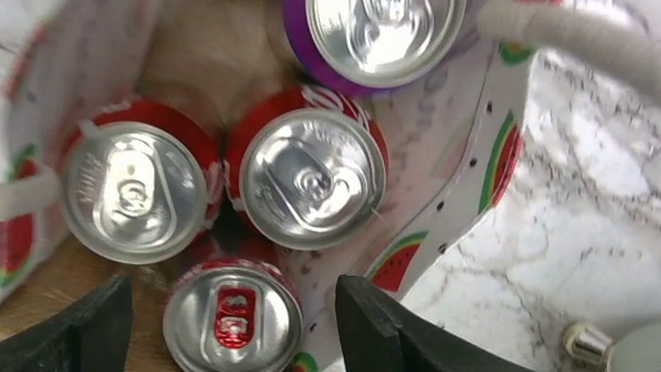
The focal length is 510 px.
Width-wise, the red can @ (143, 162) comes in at 5.7cm.
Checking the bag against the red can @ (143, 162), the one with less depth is the red can.
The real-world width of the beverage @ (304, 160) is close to 6.1cm.
